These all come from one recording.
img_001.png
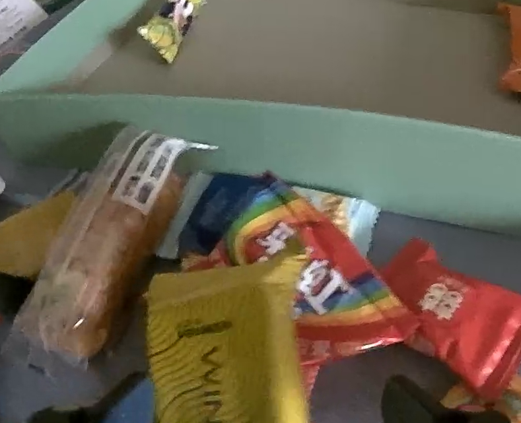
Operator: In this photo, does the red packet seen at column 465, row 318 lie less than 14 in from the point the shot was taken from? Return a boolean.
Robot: True
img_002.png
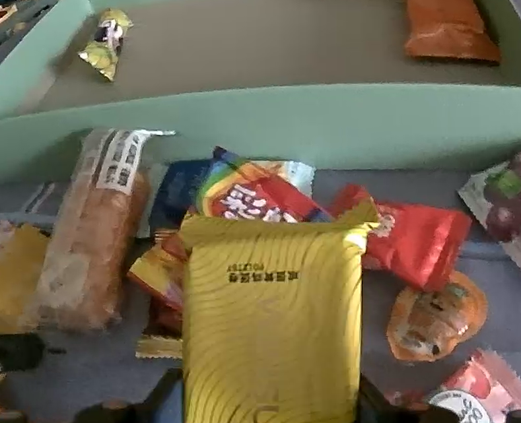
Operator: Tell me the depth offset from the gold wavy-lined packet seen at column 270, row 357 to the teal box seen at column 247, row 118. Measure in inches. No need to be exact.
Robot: The gap is 5 in.
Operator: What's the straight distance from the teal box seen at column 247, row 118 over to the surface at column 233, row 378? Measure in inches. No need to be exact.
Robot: Estimated: 6 in.
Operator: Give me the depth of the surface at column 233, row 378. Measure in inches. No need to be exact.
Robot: Approximately 5 in.
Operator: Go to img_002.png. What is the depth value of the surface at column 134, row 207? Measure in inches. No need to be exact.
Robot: About 10 in from the camera.
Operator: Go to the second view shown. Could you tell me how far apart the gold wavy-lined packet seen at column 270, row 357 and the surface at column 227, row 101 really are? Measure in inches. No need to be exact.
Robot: Around 6 in, point to point.
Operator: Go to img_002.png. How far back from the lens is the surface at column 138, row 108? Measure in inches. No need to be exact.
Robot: Roughly 10 in.
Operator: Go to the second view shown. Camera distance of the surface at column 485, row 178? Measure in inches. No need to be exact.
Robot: It's roughly 9 in from the lens.
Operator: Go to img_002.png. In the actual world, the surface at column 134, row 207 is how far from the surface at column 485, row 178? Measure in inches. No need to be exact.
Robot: Around 7 in, point to point.
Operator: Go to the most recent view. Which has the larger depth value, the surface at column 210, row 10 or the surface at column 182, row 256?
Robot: The surface at column 210, row 10 is the farther one.
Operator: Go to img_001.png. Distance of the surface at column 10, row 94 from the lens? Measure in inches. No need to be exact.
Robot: 12 in from the camera.
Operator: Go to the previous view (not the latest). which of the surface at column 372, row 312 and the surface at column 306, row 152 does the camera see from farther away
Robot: That would be the surface at column 306, row 152.
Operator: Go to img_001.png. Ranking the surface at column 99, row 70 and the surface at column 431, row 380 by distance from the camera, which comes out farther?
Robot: The surface at column 99, row 70 sits farther back.
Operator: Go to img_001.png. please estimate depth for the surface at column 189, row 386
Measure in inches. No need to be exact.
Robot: 6 in.
